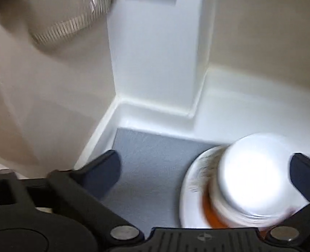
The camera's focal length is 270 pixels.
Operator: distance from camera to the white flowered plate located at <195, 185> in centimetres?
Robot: It's about 42.8 cm away.
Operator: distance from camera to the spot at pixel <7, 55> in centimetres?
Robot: It's about 21.8 cm away.
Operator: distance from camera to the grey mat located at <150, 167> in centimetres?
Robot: It's about 47.9 cm away.
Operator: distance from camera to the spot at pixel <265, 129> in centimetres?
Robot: It's about 53.3 cm away.
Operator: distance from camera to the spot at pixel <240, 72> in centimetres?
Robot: It's about 57.1 cm away.
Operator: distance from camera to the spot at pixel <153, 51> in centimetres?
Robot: It's about 43.5 cm away.
